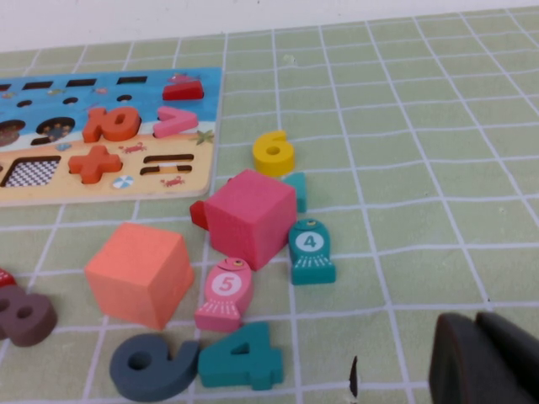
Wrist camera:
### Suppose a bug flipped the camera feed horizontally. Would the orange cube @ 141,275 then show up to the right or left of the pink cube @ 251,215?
right

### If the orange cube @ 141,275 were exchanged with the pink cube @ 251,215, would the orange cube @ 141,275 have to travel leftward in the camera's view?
no

